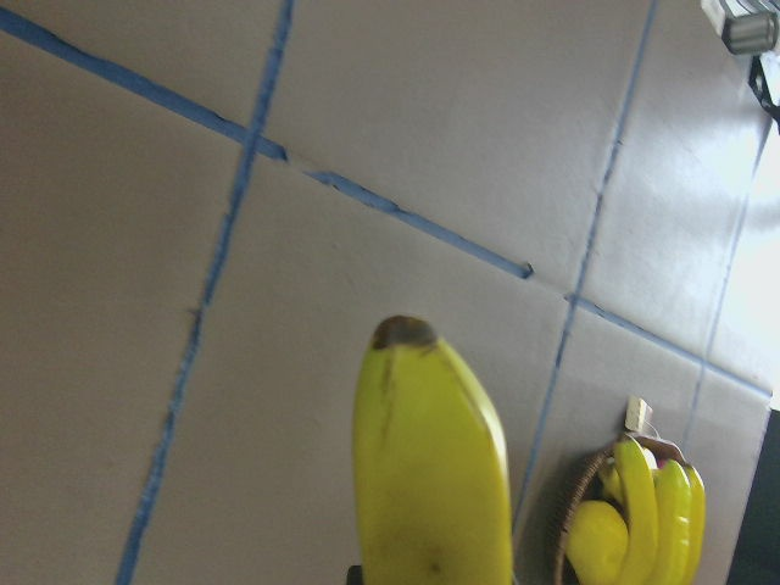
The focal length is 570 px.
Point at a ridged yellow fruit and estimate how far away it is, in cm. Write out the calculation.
Pixel: (597, 542)
Opposite edges: (568, 538), (625, 549)
Span in pixels = √((625 − 568)² + (549 − 538)²) = 58 px
True span ≈ 5.9 cm
Depth = focal length × true span ÷ span in pixels = 570 × 5.9 ÷ 58 = 58.0 cm
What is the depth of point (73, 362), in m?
0.30
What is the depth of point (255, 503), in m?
0.38
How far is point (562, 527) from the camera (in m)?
0.61
